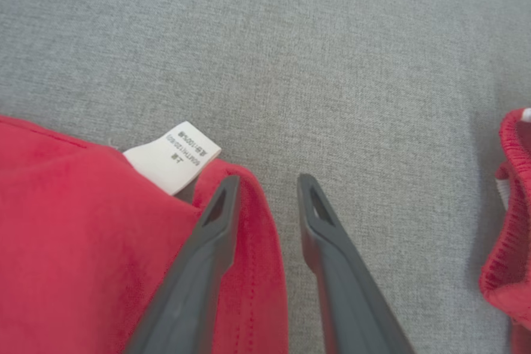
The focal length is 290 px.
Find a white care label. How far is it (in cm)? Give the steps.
Position in the image: (170, 160)
Edge pixels: (147, 178), (196, 128)
Apparent size = √((196 − 147)² + (178 − 128)²) = 70 px
True size ≈ 2.9 cm
Depth = focal length × true size ÷ apparent size = 290 × 2.9 ÷ 70 = 12.0 cm
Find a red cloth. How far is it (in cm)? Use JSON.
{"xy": [42, 235], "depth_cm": 11.2}
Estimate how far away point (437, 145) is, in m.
0.154
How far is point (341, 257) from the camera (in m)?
0.076
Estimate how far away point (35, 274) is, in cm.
10.9
